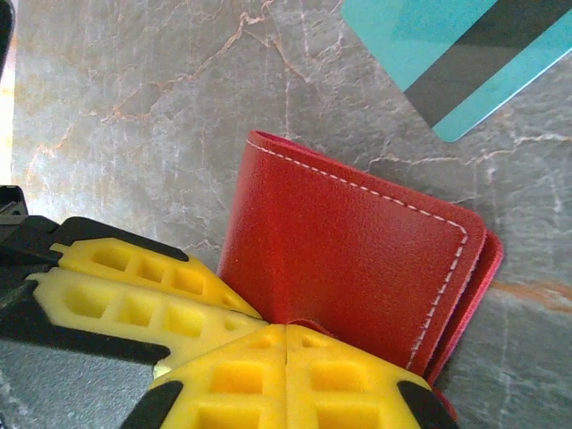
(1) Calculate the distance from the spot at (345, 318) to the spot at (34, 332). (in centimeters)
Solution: 6.9 centimeters
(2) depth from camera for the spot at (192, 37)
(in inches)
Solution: 6.2 inches
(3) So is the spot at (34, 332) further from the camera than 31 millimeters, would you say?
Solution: yes
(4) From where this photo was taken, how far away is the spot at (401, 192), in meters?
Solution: 0.078 meters
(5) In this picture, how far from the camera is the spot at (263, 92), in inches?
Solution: 5.0 inches
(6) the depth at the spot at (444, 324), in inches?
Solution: 2.9 inches
